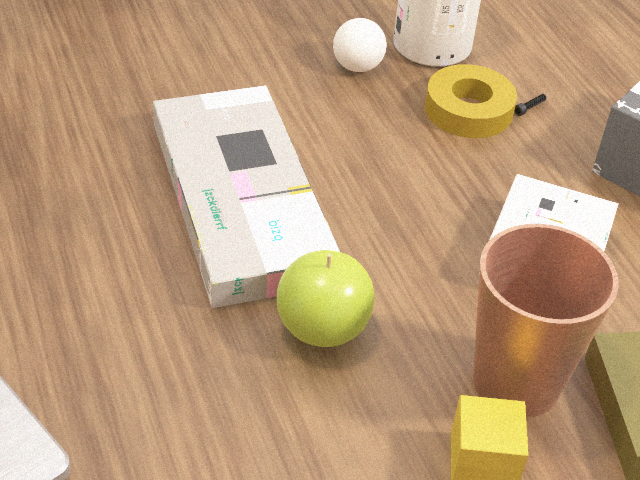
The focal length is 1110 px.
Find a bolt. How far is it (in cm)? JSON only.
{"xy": [529, 104], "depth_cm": 87.4}
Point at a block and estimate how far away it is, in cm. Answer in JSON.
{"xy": [488, 439], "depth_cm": 60.6}
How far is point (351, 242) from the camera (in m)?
0.762
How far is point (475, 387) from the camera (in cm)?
67.7
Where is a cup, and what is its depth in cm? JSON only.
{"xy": [542, 288], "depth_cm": 66.5}
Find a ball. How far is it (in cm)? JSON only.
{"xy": [359, 45], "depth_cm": 87.2}
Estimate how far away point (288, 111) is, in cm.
86.1
